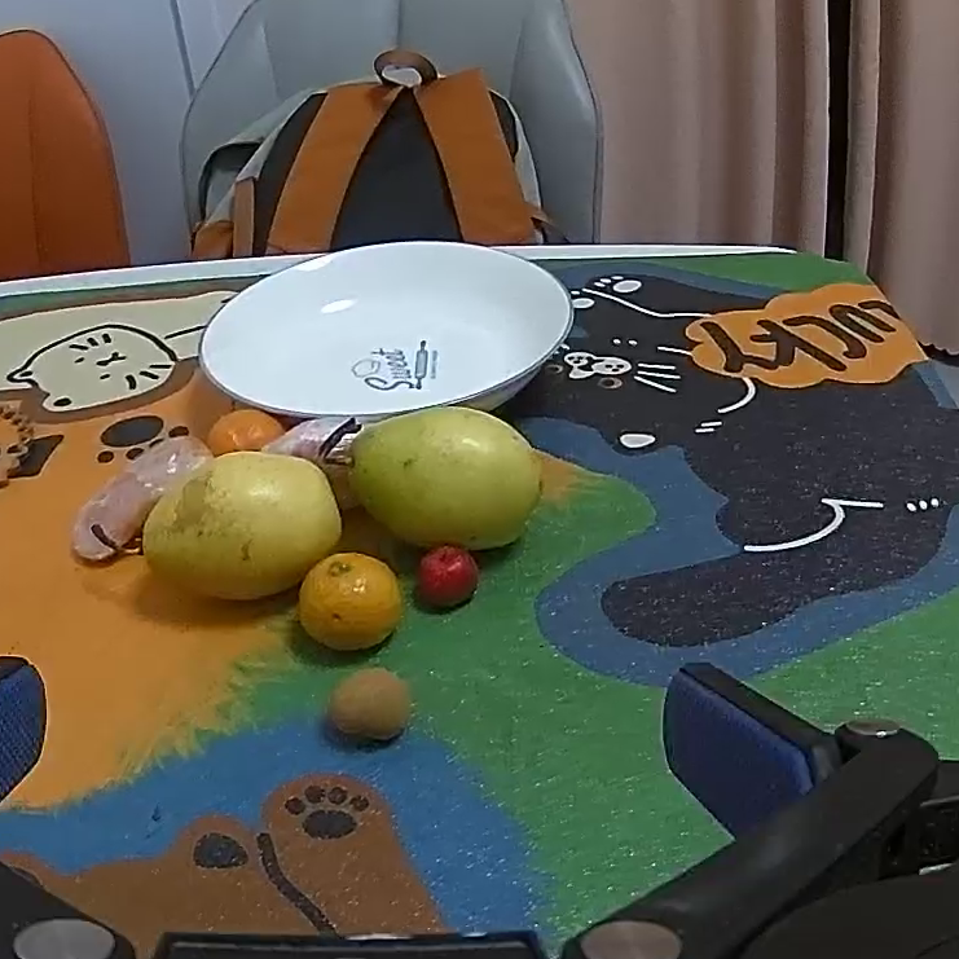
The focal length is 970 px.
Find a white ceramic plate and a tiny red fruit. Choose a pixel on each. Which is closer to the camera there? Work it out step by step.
White ceramic plate: at (388, 348), depth ≈ 56.6 cm
Tiny red fruit: at (449, 575), depth ≈ 38.2 cm
Comparison: 38.2 < 56.6
Answer: tiny red fruit
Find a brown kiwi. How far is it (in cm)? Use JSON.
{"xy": [369, 704], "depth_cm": 33.1}
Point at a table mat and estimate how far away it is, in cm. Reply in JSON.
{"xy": [777, 656], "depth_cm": 33.8}
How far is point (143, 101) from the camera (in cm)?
126.0
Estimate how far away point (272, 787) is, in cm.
32.6
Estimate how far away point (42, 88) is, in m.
1.17
